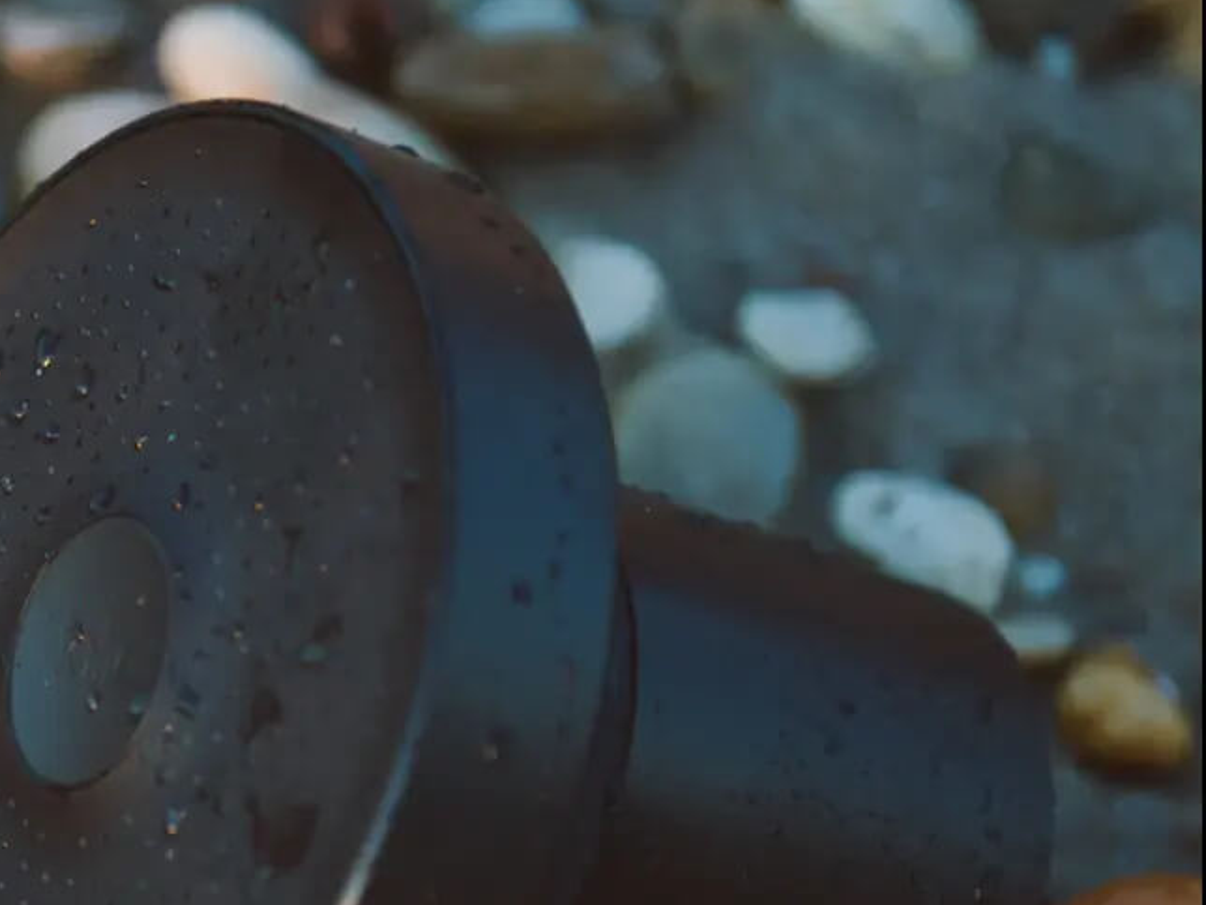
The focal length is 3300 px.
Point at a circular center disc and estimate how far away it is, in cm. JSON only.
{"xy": [88, 652], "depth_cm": 17.5}
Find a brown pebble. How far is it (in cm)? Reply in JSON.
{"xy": [540, 87], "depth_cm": 25.3}
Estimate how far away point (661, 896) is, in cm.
17.9
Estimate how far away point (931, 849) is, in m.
0.19
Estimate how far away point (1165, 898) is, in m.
0.21
